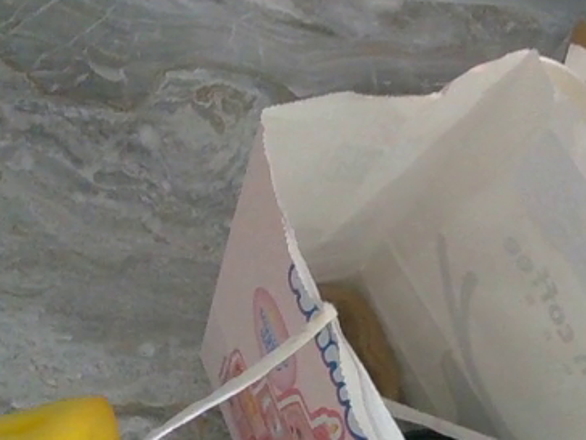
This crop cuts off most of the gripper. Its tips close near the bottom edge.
The left-right offset of the white paper bag seen at (x=543, y=311) with respect to the end effector is 2.9 inches to the right.
Counting only the direction the gripper points, the white paper bag seen at (x=543, y=311) is ahead of the jaw tips by 6.6 inches.
